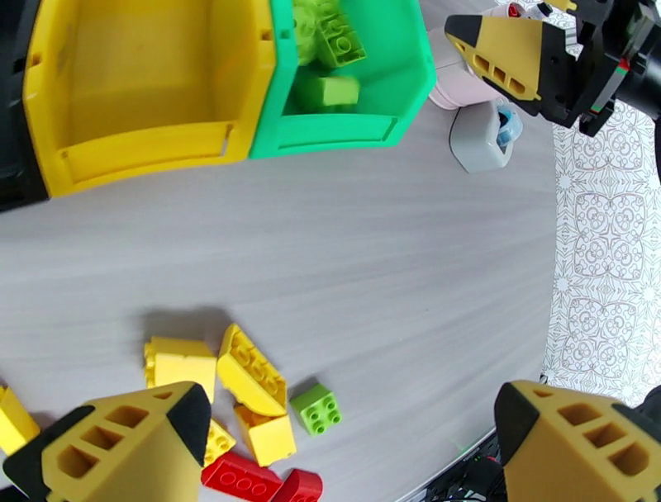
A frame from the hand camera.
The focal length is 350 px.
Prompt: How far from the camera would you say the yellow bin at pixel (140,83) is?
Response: 171 mm

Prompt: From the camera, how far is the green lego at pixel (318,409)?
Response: 249 mm

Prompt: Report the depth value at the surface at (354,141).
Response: 232 mm

